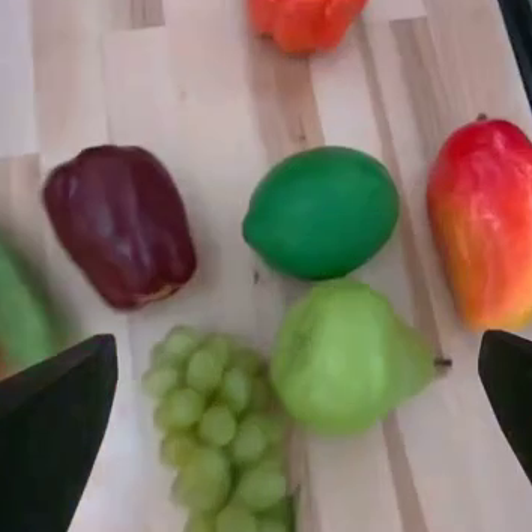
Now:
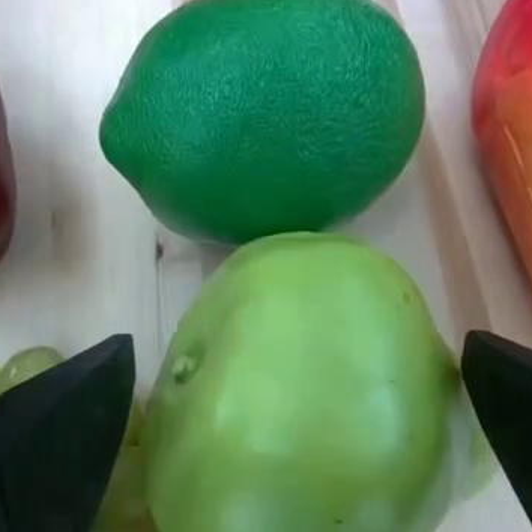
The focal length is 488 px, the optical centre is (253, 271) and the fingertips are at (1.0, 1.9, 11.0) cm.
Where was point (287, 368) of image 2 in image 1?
[341, 345]
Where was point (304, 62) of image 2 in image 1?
[341, 203]
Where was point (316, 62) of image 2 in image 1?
[347, 203]
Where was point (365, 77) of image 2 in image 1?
[370, 207]
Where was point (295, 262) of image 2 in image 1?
[343, 301]
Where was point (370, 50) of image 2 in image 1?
[373, 195]
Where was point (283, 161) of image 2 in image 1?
[332, 247]
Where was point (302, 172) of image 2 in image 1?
[341, 251]
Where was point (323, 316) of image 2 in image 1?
[354, 323]
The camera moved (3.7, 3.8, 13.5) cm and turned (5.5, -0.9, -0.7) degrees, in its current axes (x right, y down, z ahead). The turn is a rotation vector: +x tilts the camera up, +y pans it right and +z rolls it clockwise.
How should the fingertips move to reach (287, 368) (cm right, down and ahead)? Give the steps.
In image 1: (341, 345)
Lens distortion: small
With the camera's turn undone = (341, 345) rotated by (-5.5, 0.9, 0.7) degrees = (350, 395)
Disparity in x = 350 - 287 = 63 px
Pixels from centre = 350 - 253 = 97 px
Depth = (focal length · move right - pixels from centre · move ahead) / disparity = (488 · 3.7 - 97 · 13.5) / 63 = (1805.6 - 1309.5) / 63 = 496.1 / 63 = 7.9 cm
Right of the camera = (x - centre x) · depth / focal length = (287 - 253) · 7.9 / 488 = 0.6 cm
Down from the camera = (y - centre y) · depth / focal length = (368 - 271) · 7.9 / 488 = 1.6 cm
Offset = (right, down, depth) - fingertips = (0.6, 1.6, 7.9) - (1.0, 1.9, 11.0) = (-0.4, -0.3, -3.1) cm
Would the fingertips close on that exact spot? maybe
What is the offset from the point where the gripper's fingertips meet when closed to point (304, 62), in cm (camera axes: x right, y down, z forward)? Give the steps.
In image 1: (341, 203)
Lens distortion: small
With the camera's turn undone = (341, 203) rotated by (-5.5, 0.9, 0.7) degrees = (349, 251)
Disparity in y = 251 - 62 = 189 px
Pixels from centre = 251 - 271 = -20 px
Depth = (focal length · move down - pixels from centre · move ahead) / disparity = (488 · 3.8 - (-20) · 13.5) / 189 = (1854.4 - (-270)) / 189 = 2124.4 / 189 = 11.2 cm
Right of the camera = (x - centre x) · depth / focal length = (304 - 253) · 11.2 / 488 = 1.2 cm
Down from the camera = (y - centre y) · depth / focal length = (62 - 271) · 11.2 / 488 = -4.8 cm
Offset = (right, down, depth) - fingertips = (1.2, -4.8, 11.2) - (1.0, 1.9, 11.0) = (0.2, -6.7, 0.2) cm
Would the fingertips close on that exact spot? no
